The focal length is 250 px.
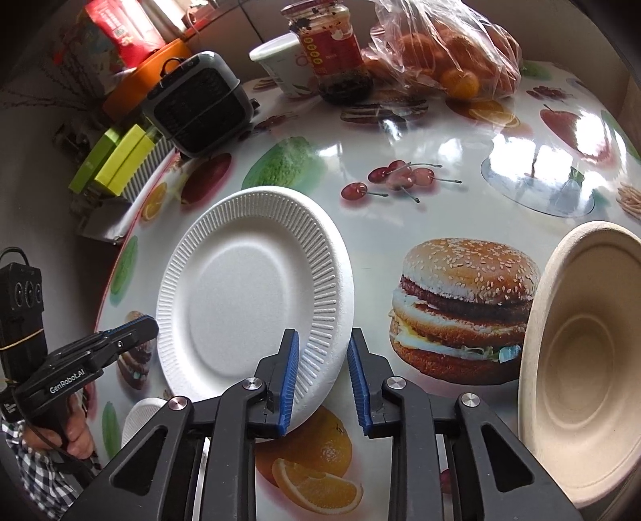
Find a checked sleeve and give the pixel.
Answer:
(45, 478)

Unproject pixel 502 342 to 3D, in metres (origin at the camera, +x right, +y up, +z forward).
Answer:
(0.097, -0.037, 0.100)

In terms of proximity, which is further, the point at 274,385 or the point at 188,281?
the point at 188,281

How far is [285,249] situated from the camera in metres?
0.156

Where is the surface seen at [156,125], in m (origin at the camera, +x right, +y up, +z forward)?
(-0.209, 0.187, 0.221)

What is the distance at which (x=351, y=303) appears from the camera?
0.119 meters

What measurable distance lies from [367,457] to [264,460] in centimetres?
6.4

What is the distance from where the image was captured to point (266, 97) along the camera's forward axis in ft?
1.053

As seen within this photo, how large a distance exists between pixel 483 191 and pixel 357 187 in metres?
0.093

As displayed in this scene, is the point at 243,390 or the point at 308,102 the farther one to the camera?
the point at 308,102

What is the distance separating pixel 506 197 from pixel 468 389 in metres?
0.126

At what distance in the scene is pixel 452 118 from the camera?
172mm

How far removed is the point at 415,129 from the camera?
18.0 centimetres

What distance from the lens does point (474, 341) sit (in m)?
0.107

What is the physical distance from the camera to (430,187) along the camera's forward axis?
0.499 feet

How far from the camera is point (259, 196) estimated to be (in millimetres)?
170

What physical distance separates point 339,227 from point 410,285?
6.2 cm

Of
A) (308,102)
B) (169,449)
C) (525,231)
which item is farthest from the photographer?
(308,102)
